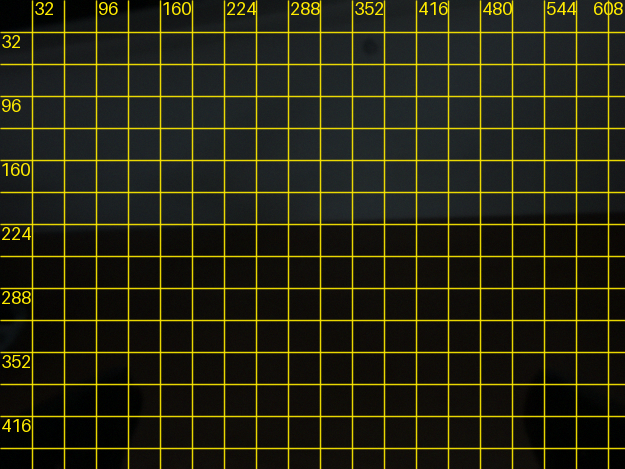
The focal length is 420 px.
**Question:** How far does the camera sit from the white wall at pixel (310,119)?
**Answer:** 0.591 m

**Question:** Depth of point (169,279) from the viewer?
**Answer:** 0.785 m

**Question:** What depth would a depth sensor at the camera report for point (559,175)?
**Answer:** 0.617 m

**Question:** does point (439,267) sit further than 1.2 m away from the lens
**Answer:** nope

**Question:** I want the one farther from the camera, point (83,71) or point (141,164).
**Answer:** point (141,164)

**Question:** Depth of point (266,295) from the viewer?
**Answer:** 0.719 m

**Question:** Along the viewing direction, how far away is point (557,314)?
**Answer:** 0.593 m

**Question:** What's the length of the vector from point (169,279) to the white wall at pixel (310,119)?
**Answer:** 0.404 m

